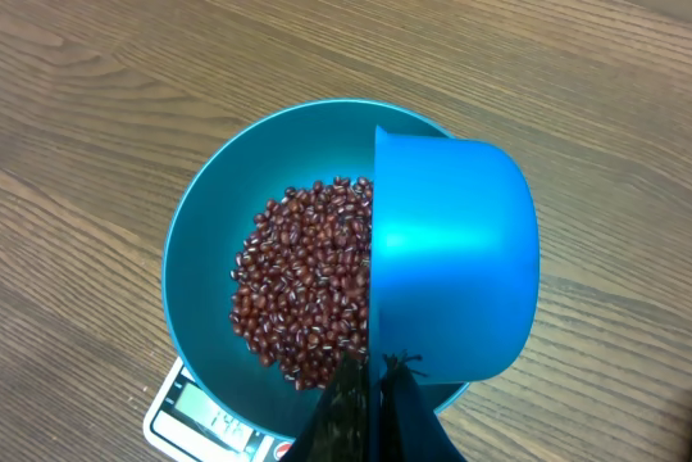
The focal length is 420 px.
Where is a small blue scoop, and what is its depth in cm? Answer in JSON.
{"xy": [454, 271], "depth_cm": 10.3}
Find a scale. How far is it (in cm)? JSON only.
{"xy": [191, 430], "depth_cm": 25.4}
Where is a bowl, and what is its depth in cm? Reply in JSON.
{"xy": [308, 145], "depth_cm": 24.1}
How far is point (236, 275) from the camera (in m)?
0.241
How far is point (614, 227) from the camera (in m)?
0.305
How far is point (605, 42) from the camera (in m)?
0.354
